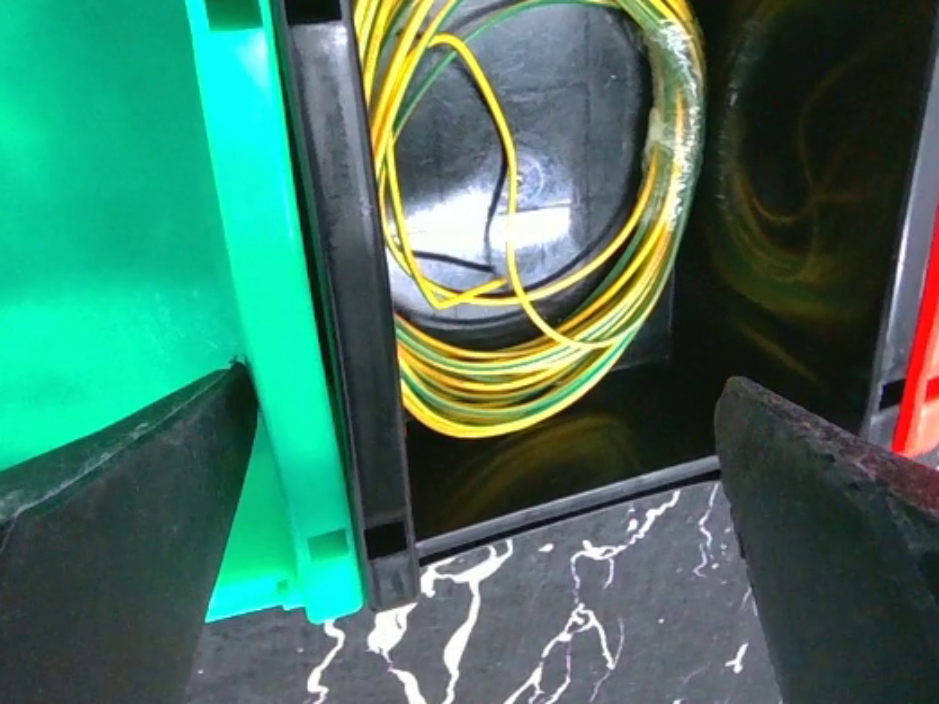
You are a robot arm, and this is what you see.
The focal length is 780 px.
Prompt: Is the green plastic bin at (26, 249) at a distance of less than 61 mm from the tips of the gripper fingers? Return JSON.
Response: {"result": false}

